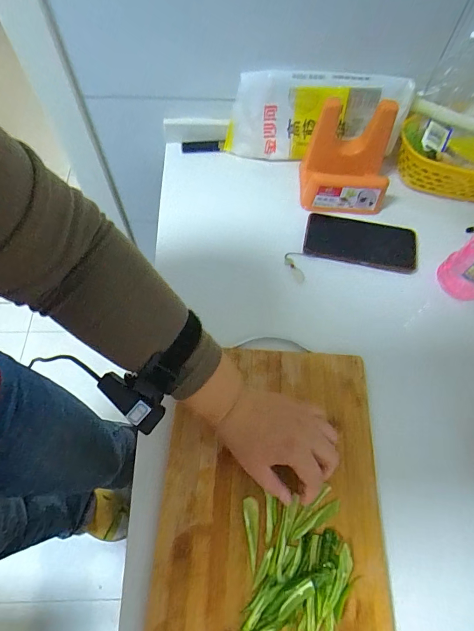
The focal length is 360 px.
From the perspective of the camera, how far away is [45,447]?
505 mm

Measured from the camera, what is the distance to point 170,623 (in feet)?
1.10

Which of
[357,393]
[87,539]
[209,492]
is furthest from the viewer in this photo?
[87,539]

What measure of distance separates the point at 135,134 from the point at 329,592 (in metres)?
0.70

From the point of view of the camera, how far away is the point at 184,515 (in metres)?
0.37

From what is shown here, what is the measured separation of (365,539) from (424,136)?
1.775ft

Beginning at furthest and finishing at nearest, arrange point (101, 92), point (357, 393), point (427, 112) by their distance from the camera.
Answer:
1. point (101, 92)
2. point (427, 112)
3. point (357, 393)

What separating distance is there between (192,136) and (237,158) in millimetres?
81

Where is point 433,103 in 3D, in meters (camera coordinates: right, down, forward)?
(0.282, -0.304, 0.513)

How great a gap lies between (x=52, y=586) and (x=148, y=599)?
2.890ft

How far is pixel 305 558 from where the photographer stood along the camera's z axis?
352 millimetres

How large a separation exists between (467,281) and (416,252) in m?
0.08

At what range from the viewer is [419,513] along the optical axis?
0.43m

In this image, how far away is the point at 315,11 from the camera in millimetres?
343

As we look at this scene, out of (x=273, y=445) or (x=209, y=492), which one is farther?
(x=209, y=492)

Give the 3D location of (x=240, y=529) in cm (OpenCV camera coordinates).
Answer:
(0.3, 21.8, 36.4)

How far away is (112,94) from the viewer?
572mm

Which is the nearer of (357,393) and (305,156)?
(357,393)

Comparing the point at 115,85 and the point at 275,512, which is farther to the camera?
the point at 115,85

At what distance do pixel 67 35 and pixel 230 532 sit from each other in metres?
0.68

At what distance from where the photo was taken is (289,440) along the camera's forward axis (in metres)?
0.35

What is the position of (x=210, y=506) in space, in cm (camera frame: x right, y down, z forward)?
(-2.8, 20.1, 37.6)

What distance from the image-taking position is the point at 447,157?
50.0cm
